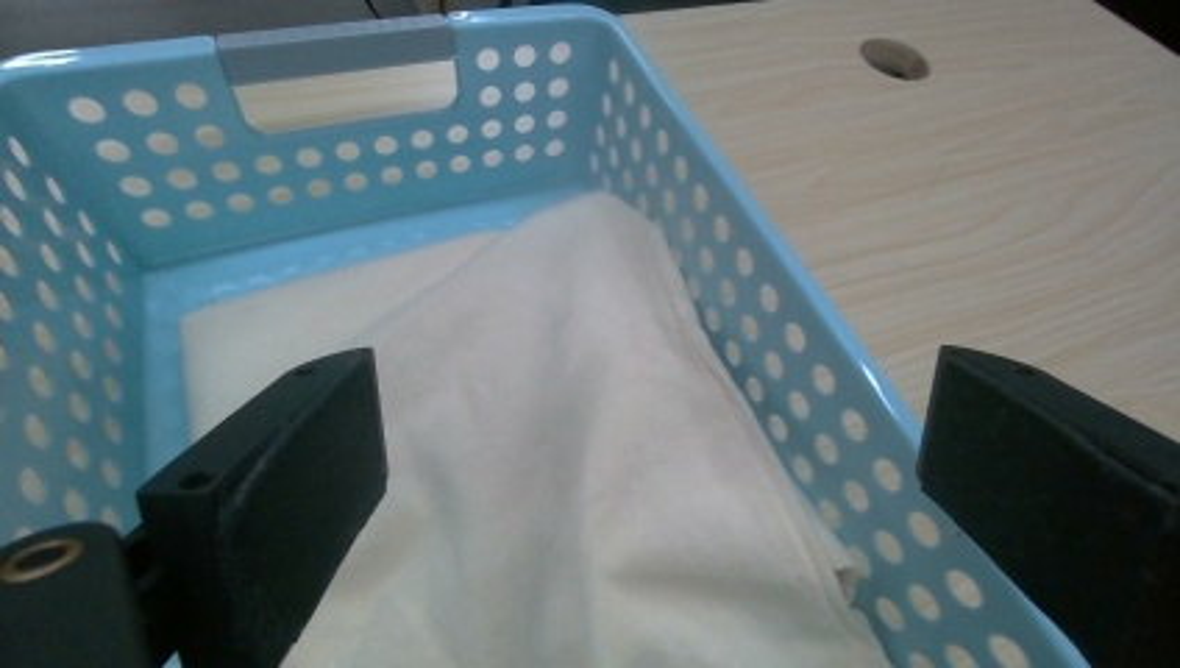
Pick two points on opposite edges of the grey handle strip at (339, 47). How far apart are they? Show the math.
True size ≈ 7.8 cm
Endpoints: (222, 60), (451, 36)
Size in the image = sqrt((451 - 222)^2 + (60 - 36)^2) = 230 px
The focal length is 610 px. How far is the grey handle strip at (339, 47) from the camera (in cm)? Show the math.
Depth = focal length * true size / size in the image = 610 * 7.8 / 230 = 20.7 cm
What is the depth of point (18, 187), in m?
0.176
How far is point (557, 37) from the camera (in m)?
0.241
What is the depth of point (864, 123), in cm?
36.6
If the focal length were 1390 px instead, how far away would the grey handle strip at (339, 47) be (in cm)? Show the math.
Depth = focal length * true size / size in the image = 1390 * 7.8 / 230 = 47.1 cm
